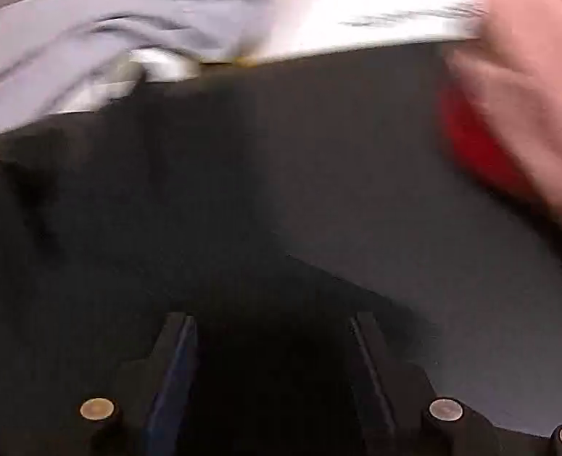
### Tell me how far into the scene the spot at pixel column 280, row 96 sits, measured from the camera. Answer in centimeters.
Along the camera's viewing axis, the spot at pixel column 280, row 96 is 30.7 cm out.

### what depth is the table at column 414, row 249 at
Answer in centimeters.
By my estimate, the table at column 414, row 249 is 21.8 cm from the camera.

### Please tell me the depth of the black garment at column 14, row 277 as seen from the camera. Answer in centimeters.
In camera coordinates, the black garment at column 14, row 277 has a depth of 28.3 cm.

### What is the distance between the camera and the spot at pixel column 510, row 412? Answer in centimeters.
The spot at pixel column 510, row 412 appears at a camera distance of 16.5 cm.

